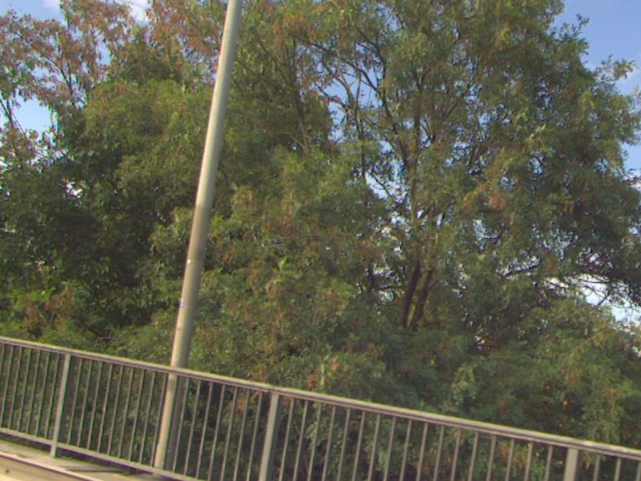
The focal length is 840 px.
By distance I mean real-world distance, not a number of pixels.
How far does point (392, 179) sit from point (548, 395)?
7152 millimetres

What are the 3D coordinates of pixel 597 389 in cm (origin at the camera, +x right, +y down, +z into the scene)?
(308, 157, 888)

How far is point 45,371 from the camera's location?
9321 millimetres

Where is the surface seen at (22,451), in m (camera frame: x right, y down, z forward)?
(-2.77, 1.94, 8.21)

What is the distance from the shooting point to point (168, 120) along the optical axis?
37.8 feet

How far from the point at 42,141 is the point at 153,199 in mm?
4104

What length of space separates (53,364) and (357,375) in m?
3.52

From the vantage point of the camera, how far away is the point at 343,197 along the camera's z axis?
386 inches

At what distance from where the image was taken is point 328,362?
283 inches

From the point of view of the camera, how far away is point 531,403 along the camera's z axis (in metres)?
9.64

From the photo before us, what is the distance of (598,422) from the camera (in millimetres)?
8723

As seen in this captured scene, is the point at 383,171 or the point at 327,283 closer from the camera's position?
the point at 327,283

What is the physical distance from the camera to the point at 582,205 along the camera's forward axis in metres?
11.4

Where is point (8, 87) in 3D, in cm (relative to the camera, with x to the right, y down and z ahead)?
(-485, -225, 1462)

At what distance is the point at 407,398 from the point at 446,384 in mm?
1156

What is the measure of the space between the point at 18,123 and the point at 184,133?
909 centimetres

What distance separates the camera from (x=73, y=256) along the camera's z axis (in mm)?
14525

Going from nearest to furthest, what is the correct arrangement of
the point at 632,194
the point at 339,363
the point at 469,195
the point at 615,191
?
the point at 339,363 < the point at 469,195 < the point at 615,191 < the point at 632,194

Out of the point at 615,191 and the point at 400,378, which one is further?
the point at 615,191

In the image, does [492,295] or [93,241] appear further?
[93,241]

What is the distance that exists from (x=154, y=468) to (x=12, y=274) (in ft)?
23.6

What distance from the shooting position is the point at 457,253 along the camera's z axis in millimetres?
11199

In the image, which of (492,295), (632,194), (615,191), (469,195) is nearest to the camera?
(492,295)
